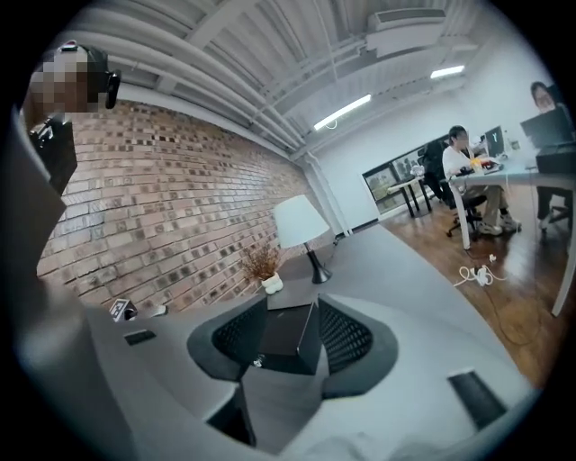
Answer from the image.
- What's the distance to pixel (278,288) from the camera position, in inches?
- Estimated at 25.3in.
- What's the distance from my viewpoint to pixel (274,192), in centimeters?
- The camera is 173.0cm from pixel (274,192).
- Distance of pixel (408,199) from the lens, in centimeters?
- Depth: 235.4cm.
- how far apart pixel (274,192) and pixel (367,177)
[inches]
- It comes to 114.9in.
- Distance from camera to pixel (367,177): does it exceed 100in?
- yes
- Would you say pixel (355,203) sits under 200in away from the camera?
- yes
